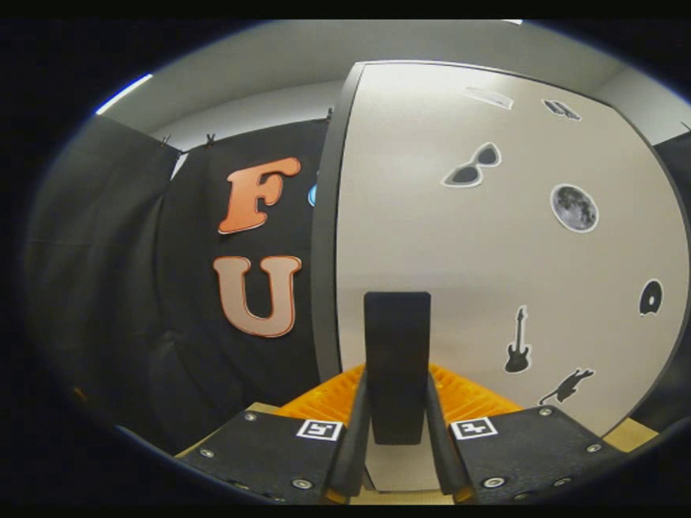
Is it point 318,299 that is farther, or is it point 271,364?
point 271,364

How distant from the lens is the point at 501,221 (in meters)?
0.165

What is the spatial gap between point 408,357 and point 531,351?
4.57 inches

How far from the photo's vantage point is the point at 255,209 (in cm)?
83.8

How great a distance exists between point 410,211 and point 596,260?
0.574 feet

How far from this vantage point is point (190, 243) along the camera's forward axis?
0.871m

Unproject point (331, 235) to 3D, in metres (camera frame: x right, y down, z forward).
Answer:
(-0.011, -0.020, 0.193)

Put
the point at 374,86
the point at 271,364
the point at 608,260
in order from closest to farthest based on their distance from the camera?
the point at 608,260 → the point at 374,86 → the point at 271,364

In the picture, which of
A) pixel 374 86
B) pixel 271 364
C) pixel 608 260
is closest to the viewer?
pixel 608 260

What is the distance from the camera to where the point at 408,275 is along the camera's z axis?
0.175 meters

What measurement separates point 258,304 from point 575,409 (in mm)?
854

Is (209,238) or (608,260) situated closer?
(608,260)

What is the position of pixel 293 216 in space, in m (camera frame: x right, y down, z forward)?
(-0.172, -0.155, 0.806)

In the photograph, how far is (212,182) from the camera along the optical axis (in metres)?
0.915

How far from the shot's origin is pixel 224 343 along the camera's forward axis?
2.669ft

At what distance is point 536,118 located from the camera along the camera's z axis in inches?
6.45

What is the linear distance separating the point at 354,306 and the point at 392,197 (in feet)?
0.322

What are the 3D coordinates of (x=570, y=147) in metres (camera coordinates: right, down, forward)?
(0.213, -0.134, 0.151)

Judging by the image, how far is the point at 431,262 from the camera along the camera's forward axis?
0.174 meters

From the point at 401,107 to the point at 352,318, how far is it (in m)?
0.219

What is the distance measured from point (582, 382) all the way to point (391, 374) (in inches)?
7.74

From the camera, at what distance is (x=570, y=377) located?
0.131 meters
